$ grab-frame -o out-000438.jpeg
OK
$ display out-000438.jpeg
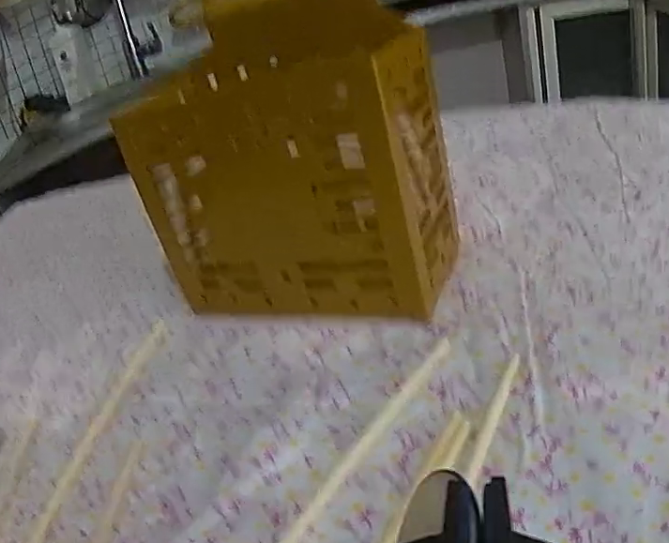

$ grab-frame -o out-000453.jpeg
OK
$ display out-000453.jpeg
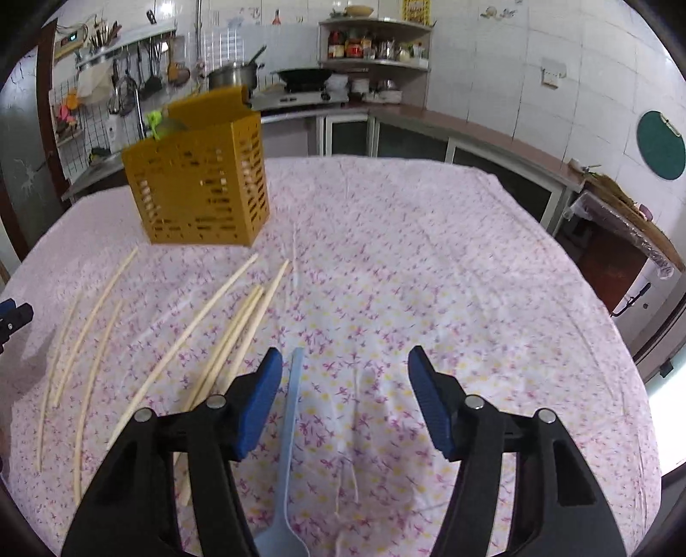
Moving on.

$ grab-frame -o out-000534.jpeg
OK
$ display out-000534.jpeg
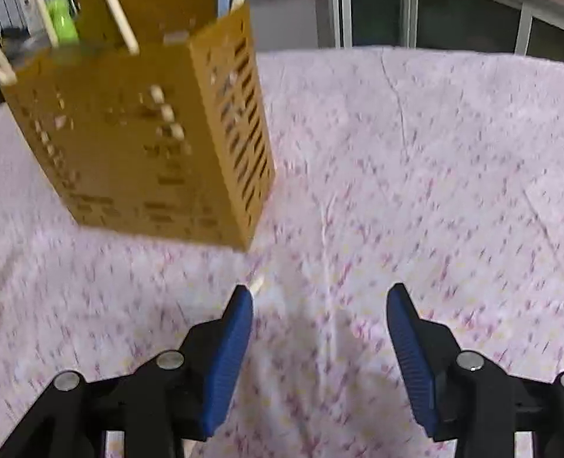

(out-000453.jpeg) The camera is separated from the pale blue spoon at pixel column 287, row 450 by 127 millimetres.
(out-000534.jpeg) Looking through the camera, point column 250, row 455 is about 137 millimetres away.
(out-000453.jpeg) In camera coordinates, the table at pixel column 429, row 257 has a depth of 254 millimetres.
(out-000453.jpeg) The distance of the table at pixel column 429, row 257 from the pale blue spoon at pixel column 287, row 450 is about 212 millimetres.
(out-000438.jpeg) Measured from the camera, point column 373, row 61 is 218 millimetres away.
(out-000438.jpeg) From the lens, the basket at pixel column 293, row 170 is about 259 millimetres away.
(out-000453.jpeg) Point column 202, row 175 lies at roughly 212 millimetres from the camera.
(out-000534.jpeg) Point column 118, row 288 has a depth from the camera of 205 millimetres.
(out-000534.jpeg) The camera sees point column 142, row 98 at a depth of 148 millimetres.
